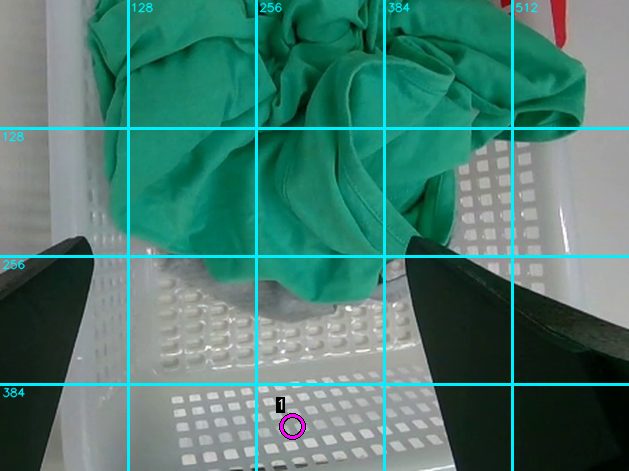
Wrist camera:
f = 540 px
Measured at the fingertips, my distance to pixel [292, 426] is 7.2 inches.
